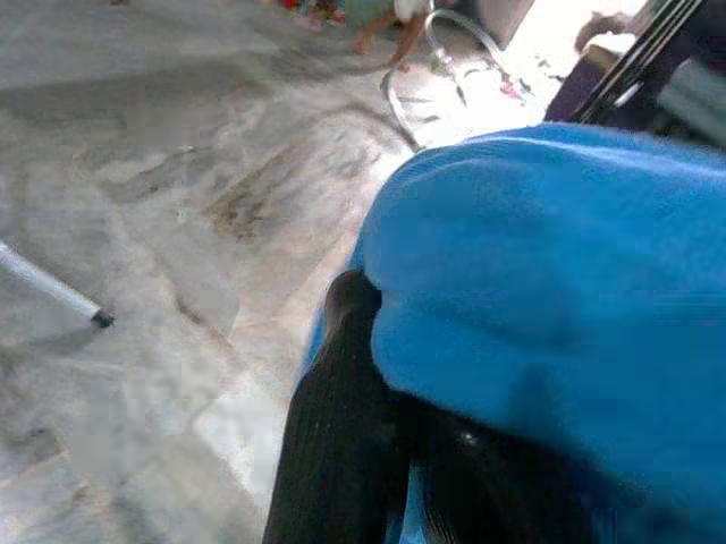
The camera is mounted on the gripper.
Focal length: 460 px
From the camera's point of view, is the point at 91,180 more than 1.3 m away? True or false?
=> False
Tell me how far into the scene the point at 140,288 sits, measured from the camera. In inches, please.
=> I'd say 34.8 in.
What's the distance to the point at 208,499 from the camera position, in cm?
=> I'd say 71.7 cm.
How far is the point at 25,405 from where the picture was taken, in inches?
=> Roughly 27.6 in.
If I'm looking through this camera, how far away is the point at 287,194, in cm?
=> It's about 123.7 cm away.
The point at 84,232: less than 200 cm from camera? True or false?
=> True
